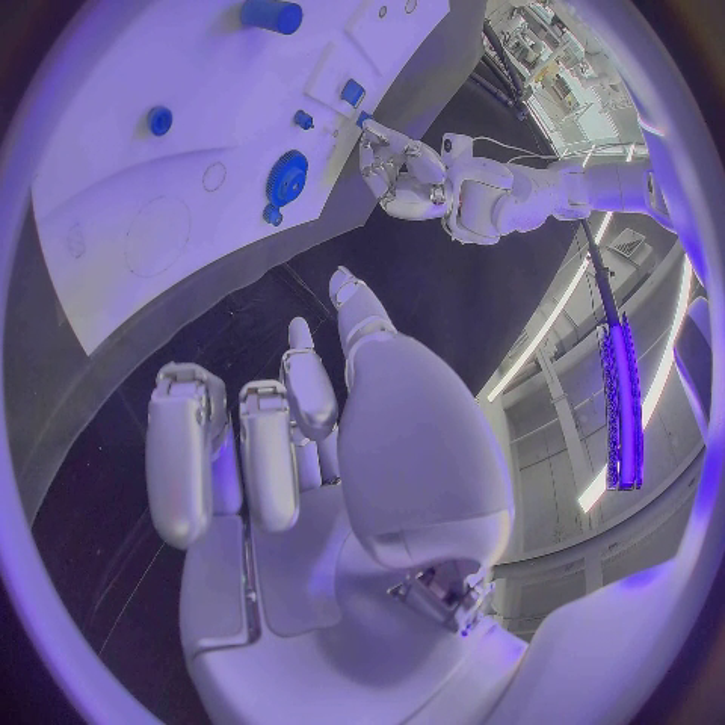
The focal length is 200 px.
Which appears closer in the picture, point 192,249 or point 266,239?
point 192,249

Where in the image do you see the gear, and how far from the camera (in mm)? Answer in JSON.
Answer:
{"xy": [287, 174], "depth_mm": 185}

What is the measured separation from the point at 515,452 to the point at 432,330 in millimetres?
2394

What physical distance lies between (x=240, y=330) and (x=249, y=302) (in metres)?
0.09

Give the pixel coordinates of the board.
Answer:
(136,198)

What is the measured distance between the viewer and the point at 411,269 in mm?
955

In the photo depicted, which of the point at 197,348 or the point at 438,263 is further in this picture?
the point at 438,263

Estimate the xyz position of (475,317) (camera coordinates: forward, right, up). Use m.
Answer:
(1.029, 0.677, 0.201)

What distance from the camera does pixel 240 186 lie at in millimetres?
156

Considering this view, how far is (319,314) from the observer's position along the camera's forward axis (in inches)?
35.35

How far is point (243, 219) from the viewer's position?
0.642 ft

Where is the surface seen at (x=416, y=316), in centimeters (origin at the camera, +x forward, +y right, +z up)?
(104.2, 32.2, 19.4)

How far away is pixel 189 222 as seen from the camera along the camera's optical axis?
0.422 feet

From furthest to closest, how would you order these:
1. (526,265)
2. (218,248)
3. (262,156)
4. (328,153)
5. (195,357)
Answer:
(526,265) > (195,357) > (328,153) > (218,248) > (262,156)

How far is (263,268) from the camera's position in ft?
1.06

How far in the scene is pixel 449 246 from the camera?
896mm

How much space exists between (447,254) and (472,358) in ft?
1.72

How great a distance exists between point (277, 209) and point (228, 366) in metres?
0.57

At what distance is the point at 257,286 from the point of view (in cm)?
72.7
